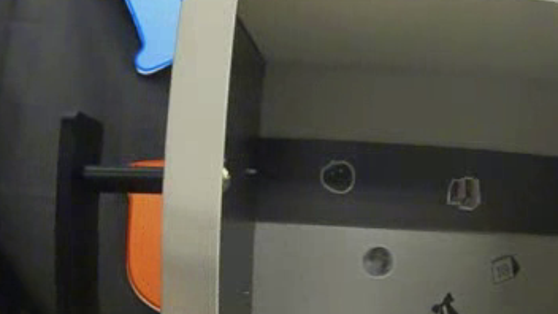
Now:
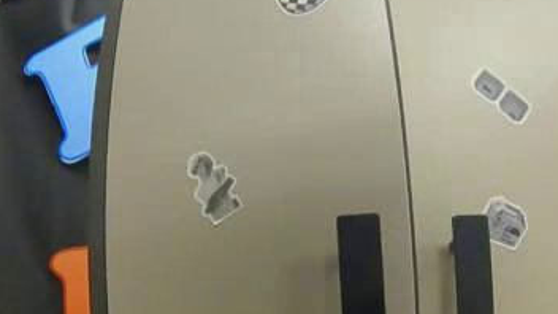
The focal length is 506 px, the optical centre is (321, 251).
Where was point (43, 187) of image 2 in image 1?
[116, 97]
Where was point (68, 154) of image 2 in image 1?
[145, 65]
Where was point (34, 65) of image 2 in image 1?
out of view
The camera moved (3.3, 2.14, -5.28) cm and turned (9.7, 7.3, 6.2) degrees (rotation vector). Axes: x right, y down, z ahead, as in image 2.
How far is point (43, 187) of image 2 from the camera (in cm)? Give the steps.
Same point in image 1: (116, 97)
Lens distortion: too large to triangulate
Depth by eye ~ 112.5 cm
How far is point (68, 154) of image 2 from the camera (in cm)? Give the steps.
Same point in image 1: (145, 65)
Lens distortion: too large to triangulate
Depth by eye ~ 114.6 cm
